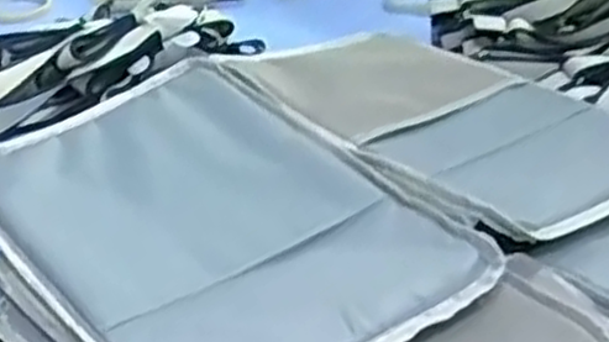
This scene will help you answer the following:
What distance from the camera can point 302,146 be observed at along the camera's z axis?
0.615 m

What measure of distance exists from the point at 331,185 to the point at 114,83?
15.82 inches

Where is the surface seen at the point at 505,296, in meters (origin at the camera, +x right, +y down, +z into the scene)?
(0.107, 0.069, 0.529)

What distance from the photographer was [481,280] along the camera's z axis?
1.698 ft

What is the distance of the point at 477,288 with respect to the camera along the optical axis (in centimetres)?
51.4

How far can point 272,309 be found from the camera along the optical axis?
481mm

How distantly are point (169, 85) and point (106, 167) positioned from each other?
10.3cm

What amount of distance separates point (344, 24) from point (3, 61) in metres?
0.473

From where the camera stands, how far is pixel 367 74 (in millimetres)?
737

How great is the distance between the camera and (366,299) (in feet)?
1.627

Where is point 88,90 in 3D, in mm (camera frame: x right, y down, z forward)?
(-215, -80, 896)

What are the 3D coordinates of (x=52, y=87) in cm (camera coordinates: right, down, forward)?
(-25.1, -8.4, 89.2)

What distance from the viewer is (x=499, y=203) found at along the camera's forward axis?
2.464ft

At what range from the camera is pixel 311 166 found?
0.595 m

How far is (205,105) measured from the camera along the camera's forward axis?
0.651 meters
